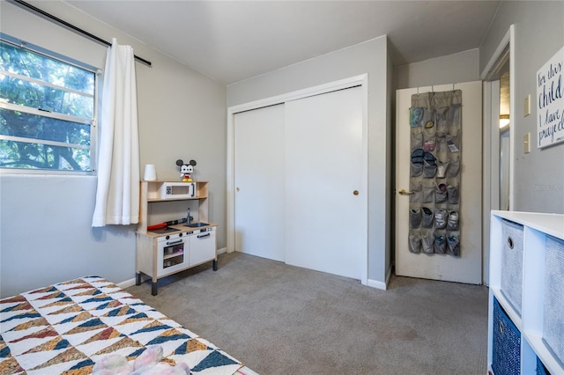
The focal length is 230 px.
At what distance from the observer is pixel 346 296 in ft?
6.97

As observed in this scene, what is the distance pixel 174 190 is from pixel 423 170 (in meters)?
2.73

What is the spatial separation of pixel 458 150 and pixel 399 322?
1.84m

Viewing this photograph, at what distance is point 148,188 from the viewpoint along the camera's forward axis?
2.38 metres

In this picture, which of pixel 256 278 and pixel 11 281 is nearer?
pixel 11 281

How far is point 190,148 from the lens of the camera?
114 inches

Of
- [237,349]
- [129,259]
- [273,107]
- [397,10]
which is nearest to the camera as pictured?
[237,349]

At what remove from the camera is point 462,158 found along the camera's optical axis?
2402 millimetres

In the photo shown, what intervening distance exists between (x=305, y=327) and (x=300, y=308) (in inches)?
10.4

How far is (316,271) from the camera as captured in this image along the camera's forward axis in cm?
273

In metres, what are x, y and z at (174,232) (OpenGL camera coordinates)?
(-1.08, -0.46, -2.28)

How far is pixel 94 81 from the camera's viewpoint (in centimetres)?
212

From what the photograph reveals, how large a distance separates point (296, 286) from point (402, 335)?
40.6 inches

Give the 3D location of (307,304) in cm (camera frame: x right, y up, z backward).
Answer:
(23, -103, -198)

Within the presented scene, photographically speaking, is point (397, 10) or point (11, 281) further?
point (397, 10)

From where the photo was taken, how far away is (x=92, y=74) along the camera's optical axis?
211 cm

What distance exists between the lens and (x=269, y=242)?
322cm

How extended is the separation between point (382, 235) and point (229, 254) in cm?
215

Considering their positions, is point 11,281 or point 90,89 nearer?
point 11,281

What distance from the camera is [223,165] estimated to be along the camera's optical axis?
3.40 m

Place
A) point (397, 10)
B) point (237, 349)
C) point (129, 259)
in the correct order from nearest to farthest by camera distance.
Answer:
point (237, 349) → point (397, 10) → point (129, 259)

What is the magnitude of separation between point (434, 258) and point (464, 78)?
207cm

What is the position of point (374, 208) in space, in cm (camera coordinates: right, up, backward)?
(95, -21, -233)
